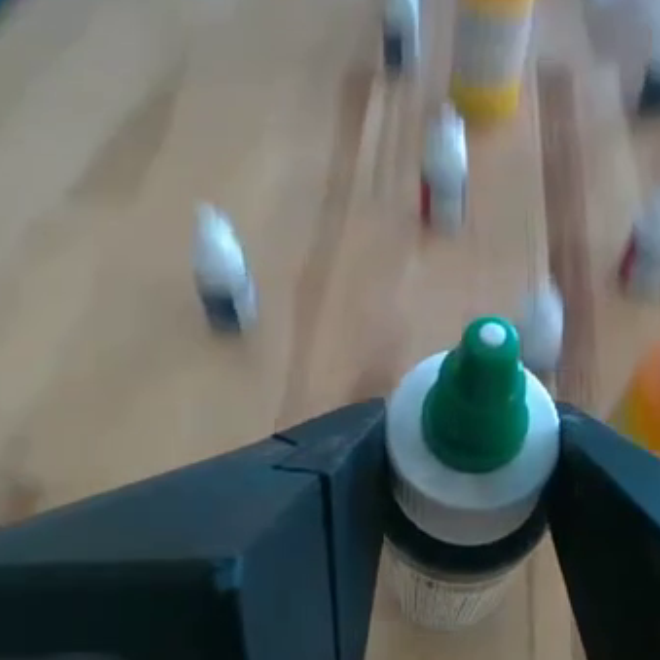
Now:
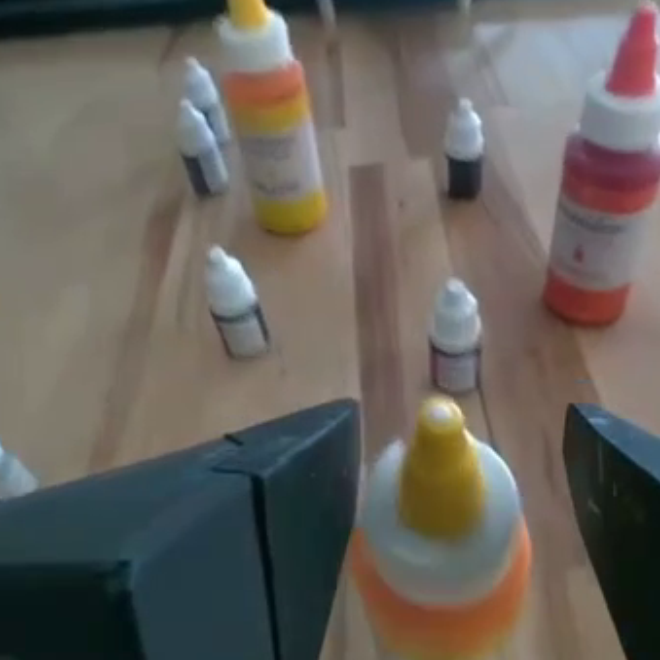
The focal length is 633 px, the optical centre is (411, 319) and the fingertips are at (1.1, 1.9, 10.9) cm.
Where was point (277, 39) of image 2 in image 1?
out of view
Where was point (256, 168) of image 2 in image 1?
[465, 53]
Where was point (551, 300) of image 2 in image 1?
out of view
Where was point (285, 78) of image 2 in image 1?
out of view
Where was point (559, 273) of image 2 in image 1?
out of view
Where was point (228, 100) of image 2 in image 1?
out of view
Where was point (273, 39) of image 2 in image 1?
out of view
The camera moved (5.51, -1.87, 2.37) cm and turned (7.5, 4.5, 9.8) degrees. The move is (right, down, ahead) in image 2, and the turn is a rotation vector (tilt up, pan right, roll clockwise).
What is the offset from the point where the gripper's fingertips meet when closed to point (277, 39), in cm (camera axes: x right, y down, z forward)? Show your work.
In image 1: out of view, so can't triangulate
Estimated depth ~ 25.2 cm
Right of the camera = (x - centre x) * depth / focal length = (277 - 411) * 25.2 / 633 = -5.3 cm
Down from the camera = (y - centre y) * depth / focal length = (39 - 319) * 25.2 / 633 = -11.1 cm
From the fingertips = (right, down, depth) - fingertips = (-5.3, -11.1, 25.2) - (1.1, 1.9, 10.9) = (-6.4, -13.0, 14.3) cm
Between the fingers? no
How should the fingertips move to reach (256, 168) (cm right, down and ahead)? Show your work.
In image 1: (465, 53)
Lens distortion: small
Without the rotation = (465, 53) rotated by (-7.5, -4.5, -9.8) degrees = (377, 145)
Disparity in x = 377 - 256 = 121 px
Pixels from centre = 377 - 411 = -34 px
Depth = (focal length * move right - pixels from centre * move ahead) / disparity = (633 * 5.51 - (-34) * 2.37) / 121 = (3487.83 - (-80.58)) / 121 = 3568.41 / 121 = 29.5 cm
Right of the camera = (x - centre x) * depth / focal length = (256 - 411) * 29.5 / 633 = -7.2 cm
Down from the camera = (y - centre y) * depth / focal length = (168 - 319) * 29.5 / 633 = -7.0 cm
From the fingertips = (right, down, depth) - fingertips = (-7.2, -7.0, 29.5) - (1.1, 1.9, 10.9) = (-8.3, -8.9, 18.6) cm
Between the fingers? no
